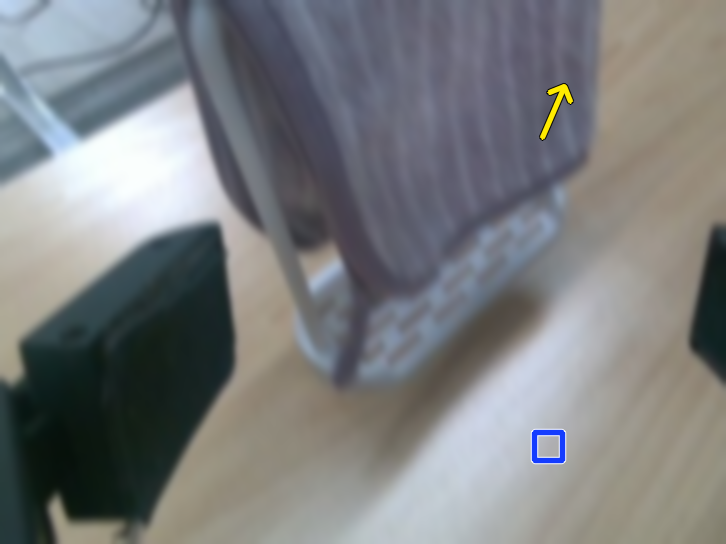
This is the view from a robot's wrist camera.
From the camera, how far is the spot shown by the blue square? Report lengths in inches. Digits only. 9.5
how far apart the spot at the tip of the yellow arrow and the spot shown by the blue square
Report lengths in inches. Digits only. 5.9
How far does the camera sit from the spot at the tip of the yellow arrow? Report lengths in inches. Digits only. 8.7
